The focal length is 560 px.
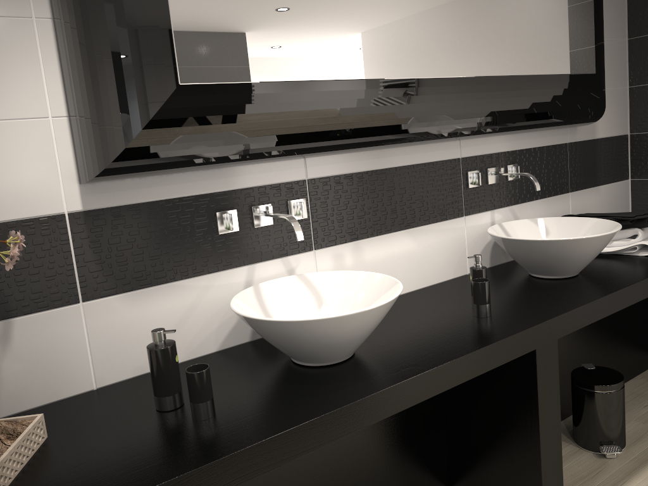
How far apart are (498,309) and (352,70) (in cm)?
104

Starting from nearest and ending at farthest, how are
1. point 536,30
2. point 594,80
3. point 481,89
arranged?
1. point 481,89
2. point 536,30
3. point 594,80

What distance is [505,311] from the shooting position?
2.11m

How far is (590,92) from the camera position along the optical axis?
108 inches

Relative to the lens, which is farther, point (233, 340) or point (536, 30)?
point (536, 30)

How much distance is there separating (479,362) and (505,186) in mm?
1283

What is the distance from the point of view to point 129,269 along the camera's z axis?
1.79m

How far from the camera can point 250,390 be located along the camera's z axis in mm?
1631

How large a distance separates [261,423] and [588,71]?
227 centimetres

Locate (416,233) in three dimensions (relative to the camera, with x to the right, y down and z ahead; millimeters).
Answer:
(408, 41, 2484)

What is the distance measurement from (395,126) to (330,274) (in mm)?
602

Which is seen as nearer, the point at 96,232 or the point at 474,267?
the point at 96,232

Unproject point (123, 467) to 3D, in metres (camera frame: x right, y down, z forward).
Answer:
(-0.46, 0.56, 1.29)

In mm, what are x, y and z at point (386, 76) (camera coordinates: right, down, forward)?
(222, -528, 1996)

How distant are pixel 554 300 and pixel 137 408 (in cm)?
155

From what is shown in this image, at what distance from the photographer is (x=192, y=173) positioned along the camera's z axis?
74.2 inches

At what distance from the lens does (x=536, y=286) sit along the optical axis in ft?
7.82

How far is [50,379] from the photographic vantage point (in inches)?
66.1

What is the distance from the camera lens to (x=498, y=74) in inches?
91.8

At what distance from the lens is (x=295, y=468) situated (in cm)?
198

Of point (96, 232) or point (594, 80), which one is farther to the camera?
point (594, 80)

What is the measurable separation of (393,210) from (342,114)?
2.03 ft

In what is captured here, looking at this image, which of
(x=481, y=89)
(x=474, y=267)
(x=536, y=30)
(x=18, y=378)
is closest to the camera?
(x=18, y=378)
